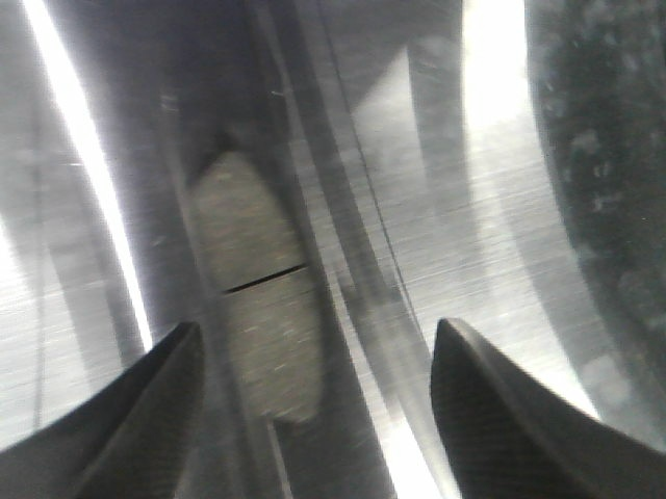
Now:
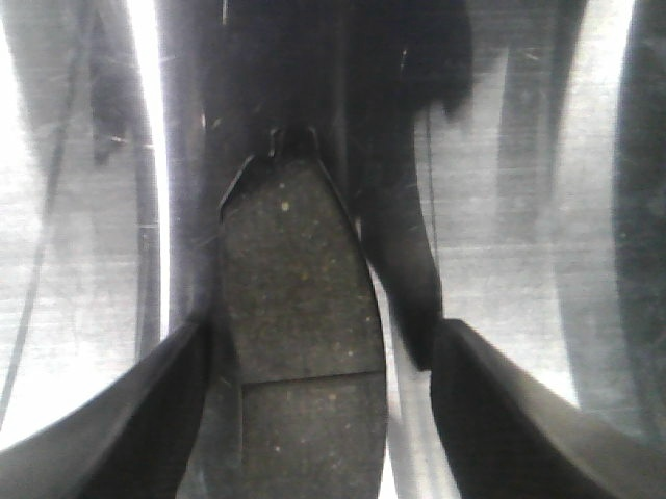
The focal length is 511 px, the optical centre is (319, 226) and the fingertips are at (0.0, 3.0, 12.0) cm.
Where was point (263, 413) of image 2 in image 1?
[237, 308]
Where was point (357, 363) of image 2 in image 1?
[286, 262]
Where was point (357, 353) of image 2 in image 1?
[285, 256]
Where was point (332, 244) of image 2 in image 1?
[255, 192]
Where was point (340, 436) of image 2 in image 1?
[287, 311]
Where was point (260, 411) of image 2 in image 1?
[235, 308]
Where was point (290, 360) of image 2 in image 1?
[247, 270]
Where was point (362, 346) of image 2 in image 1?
[287, 251]
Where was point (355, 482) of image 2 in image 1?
[302, 340]
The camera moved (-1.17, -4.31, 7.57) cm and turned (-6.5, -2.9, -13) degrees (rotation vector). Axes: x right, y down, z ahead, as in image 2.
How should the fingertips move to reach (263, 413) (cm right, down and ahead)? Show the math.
In image 1: (237, 308)
Lens distortion: small
Without the rotation = (237, 308) rotated by (6.5, 2.9, 13) degrees = (254, 232)
Parallax in y = 232 − 413 = -181 px
Pixels from centre = 232 − 226 = 6 px
Depth = (focal length × move down − pixels from centre × move ahead) / parallax = (511 × (-4.31) − 6 × 7.57) / (-181) = (-2202.41 − 45.42) / (-181) = -2247.83 / (-181) = 12.4 cm
Right of the camera = (x − centre x) × depth / focal length = (263 − 319) × 12.4 / 511 = -1.4 cm
Down from the camera = (y − centre y) × depth / focal length = (413 − 226) × 12.4 / 511 = 4.5 cm
Offset = (right, down, depth) − fingertips = (-1.4, 4.5, 12.4) − (0.0, 3.0, 12.0) = (-1.4, 1.5, 0.4) cm
Between the fingers? maybe
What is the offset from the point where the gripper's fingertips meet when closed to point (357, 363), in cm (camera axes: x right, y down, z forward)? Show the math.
In image 1: (286, 262)
Lens distortion: small
Without the rotation = (286, 262) rotated by (6.5, 2.9, 13) degrees = (311, 199)
Parallax in y = 199 − 363 = -164 px
Pixels from centre = 199 − 226 = -27 px
Depth = (focal length × move down − pixels from centre × move ahead) / parallax = (511 × (-4.31) − (-27) × 7.57) / (-164) = (-2202.41 − (-204.39)) / (-164) = -1998.02 / (-164) = 12.2 cm
Right of the camera = (x − centre x) × depth / focal length = (357 − 319) × 12.2 / 511 = 0.9 cm
Down from the camera = (y − centre y) × depth / focal length = (363 − 226) × 12.2 / 511 = 3.3 cm
Offset = (right, down, depth) − fingertips = (0.9, 3.3, 12.2) − (0.0, 3.0, 12.0) = (0.9, 0.3, 0.2) cm
Between the fingers? yes
